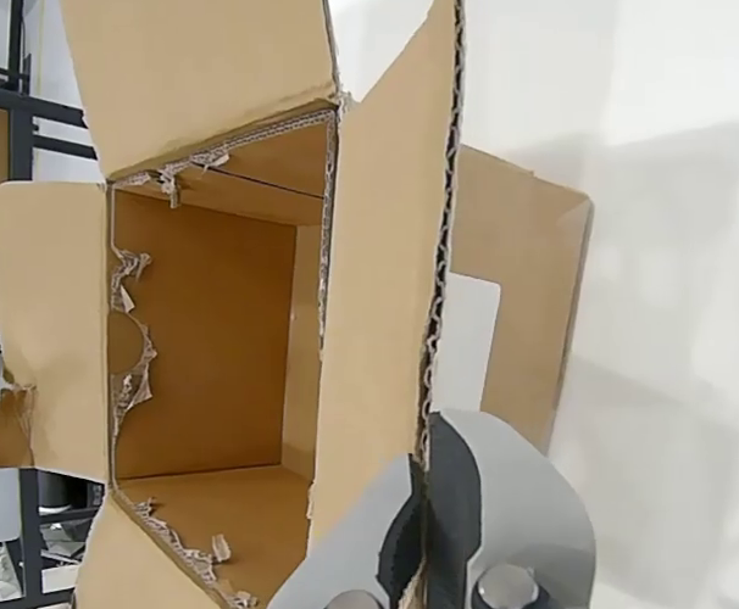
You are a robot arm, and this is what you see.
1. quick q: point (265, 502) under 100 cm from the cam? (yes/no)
yes
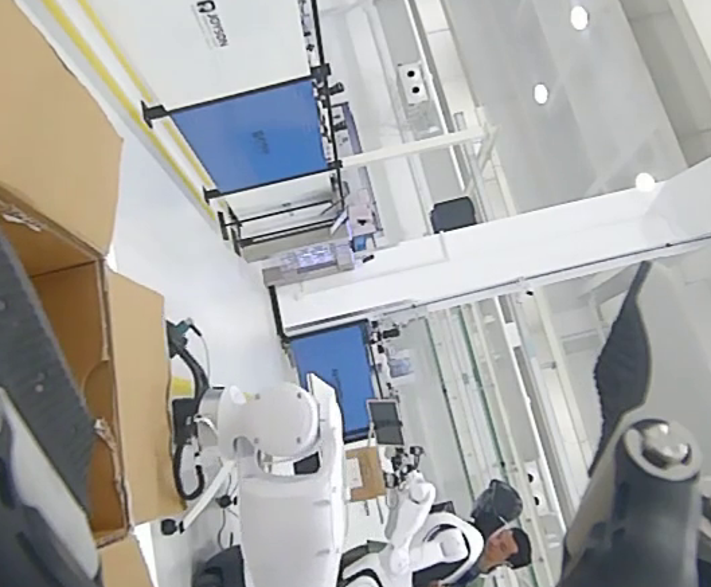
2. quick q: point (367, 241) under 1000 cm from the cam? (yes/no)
yes
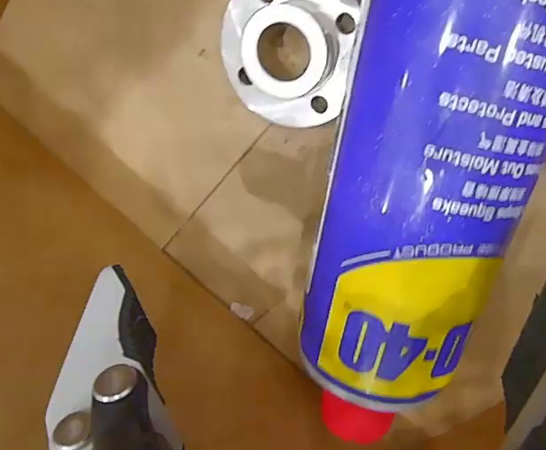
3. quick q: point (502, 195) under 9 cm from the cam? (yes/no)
no
